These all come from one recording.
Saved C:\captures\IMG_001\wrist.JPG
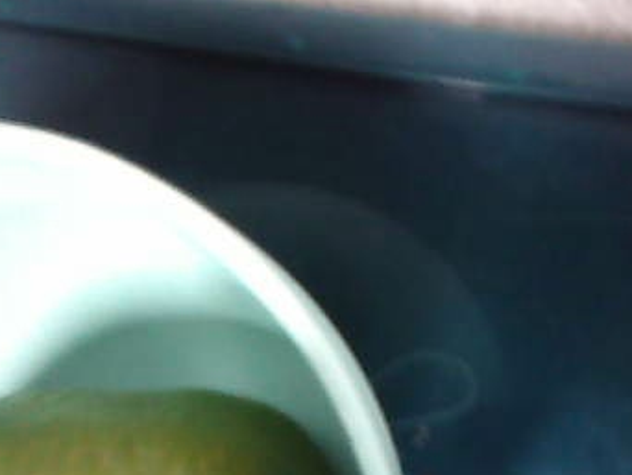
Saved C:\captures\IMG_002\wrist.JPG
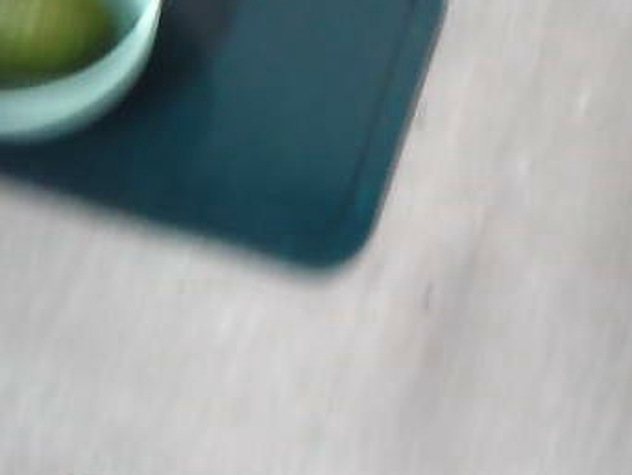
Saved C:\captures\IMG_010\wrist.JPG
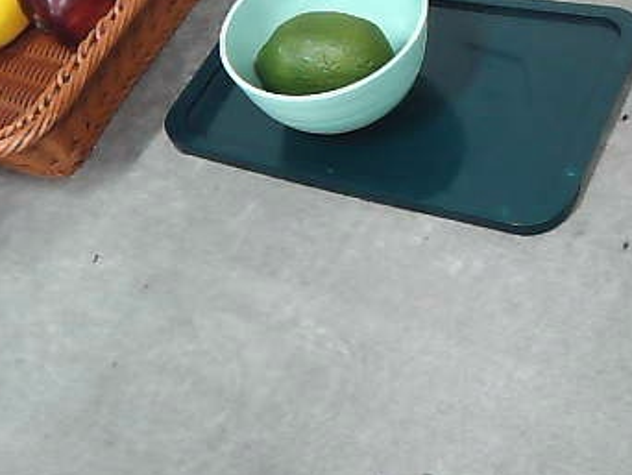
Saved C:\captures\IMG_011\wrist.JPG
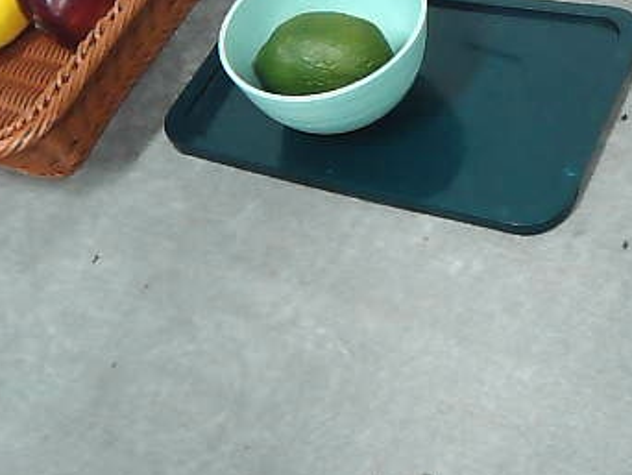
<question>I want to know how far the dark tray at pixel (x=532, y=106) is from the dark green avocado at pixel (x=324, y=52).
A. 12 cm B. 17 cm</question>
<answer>A</answer>
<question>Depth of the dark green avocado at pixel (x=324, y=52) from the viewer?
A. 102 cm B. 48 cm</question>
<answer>B</answer>
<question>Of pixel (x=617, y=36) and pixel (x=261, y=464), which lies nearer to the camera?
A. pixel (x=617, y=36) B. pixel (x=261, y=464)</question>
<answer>B</answer>
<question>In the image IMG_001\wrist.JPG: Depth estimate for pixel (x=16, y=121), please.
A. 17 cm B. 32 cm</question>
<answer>A</answer>
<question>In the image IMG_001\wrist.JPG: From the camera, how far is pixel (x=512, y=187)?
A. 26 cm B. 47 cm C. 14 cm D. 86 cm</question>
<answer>C</answer>
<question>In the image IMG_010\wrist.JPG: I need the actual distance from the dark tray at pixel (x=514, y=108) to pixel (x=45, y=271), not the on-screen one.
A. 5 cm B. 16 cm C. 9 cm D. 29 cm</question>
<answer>D</answer>
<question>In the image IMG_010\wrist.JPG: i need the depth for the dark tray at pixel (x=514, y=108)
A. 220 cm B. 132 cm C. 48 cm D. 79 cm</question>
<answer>C</answer>
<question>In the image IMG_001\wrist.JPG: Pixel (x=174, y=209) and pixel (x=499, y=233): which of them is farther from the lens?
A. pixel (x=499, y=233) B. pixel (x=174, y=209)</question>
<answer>A</answer>
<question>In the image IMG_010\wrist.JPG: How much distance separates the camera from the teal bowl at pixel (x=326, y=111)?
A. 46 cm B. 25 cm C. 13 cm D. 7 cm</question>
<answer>A</answer>
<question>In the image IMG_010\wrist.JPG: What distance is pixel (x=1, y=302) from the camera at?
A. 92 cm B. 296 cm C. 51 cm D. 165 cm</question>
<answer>C</answer>
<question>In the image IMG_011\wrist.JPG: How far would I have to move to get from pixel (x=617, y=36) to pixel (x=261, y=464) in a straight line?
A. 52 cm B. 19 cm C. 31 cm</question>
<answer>C</answer>
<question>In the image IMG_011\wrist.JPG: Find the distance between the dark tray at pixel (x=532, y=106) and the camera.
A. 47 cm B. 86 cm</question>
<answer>A</answer>
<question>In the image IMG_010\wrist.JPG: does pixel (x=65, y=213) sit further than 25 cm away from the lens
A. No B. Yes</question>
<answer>B</answer>
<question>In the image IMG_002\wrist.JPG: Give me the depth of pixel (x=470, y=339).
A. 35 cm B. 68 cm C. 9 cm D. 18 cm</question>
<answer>A</answer>
